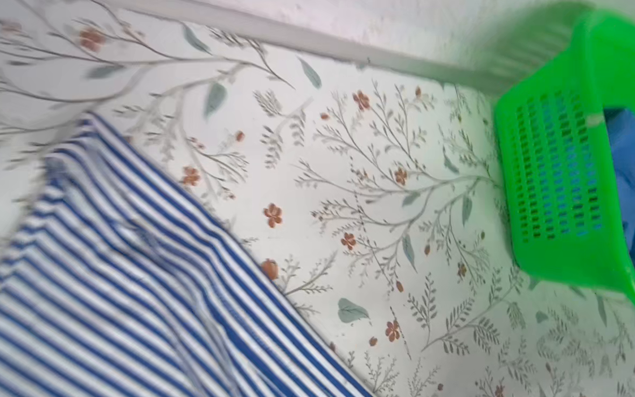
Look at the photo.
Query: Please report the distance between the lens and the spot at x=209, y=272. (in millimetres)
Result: 240
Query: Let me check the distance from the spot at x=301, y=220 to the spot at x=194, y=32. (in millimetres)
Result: 160
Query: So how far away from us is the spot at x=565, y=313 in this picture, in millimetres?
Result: 486
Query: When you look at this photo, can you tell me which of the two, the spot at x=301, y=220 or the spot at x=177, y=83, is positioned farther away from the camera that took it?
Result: spot at x=301, y=220
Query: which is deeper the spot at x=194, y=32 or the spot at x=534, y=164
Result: spot at x=534, y=164
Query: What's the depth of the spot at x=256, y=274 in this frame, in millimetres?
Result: 261
